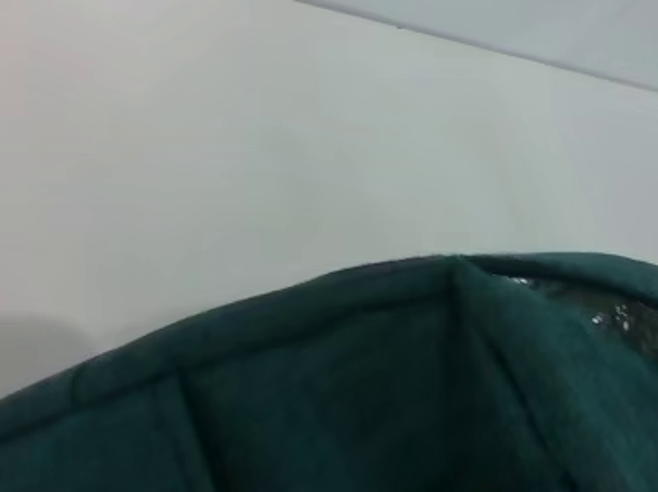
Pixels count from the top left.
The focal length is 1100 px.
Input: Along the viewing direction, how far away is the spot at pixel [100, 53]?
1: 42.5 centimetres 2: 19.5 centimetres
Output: 1
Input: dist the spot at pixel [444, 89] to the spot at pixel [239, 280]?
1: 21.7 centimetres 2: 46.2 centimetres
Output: 1
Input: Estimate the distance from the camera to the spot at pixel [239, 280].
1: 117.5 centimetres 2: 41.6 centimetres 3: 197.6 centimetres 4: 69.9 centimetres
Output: 2
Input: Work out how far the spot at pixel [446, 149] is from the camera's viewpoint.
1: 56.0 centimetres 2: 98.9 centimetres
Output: 1
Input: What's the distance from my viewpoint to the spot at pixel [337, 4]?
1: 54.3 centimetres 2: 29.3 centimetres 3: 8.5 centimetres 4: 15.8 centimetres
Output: 1
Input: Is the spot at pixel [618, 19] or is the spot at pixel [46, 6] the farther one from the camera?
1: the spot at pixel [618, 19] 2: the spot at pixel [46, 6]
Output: 1
